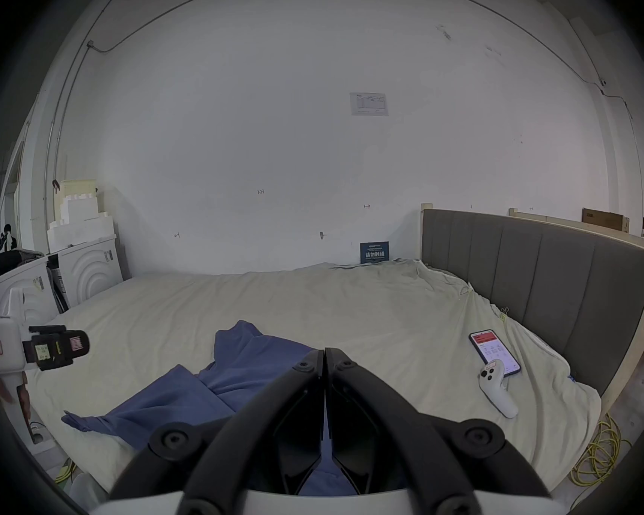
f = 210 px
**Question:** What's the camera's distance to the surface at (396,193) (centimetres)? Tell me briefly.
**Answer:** In this image, the depth of the surface at (396,193) is roughly 116.7 centimetres.

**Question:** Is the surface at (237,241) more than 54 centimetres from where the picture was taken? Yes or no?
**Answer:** yes

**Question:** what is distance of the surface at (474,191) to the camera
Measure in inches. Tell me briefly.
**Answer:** The surface at (474,191) lies at roughly 45.2 inches from the camera.

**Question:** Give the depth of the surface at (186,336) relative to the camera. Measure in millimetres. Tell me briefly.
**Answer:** The surface at (186,336) appears at a camera distance of 544 millimetres.

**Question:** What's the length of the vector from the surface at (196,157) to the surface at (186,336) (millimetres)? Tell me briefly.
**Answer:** Measured point to point, the surface at (196,157) and the surface at (186,336) are 1117 millimetres apart.

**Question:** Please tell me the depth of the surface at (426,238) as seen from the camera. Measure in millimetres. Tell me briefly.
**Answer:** From the viewpoint of this photo, the surface at (426,238) is 1054 millimetres away.

